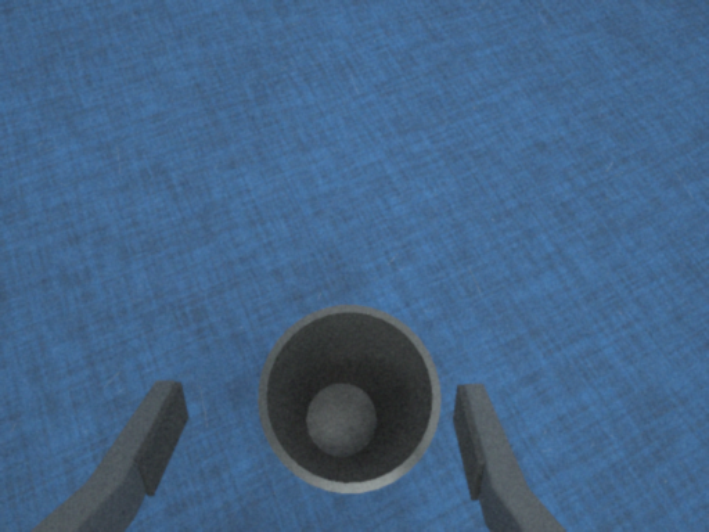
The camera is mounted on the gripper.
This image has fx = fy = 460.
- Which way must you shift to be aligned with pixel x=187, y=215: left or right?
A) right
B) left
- B) left
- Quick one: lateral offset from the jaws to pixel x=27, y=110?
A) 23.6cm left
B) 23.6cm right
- A) 23.6cm left
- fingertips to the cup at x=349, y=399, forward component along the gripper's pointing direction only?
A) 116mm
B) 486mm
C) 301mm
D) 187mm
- A) 116mm
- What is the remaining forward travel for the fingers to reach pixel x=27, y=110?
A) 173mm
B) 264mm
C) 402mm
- B) 264mm
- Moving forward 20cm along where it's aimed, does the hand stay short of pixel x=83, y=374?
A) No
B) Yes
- A) No
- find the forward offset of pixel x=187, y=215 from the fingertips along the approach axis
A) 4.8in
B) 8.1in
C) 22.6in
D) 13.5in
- B) 8.1in
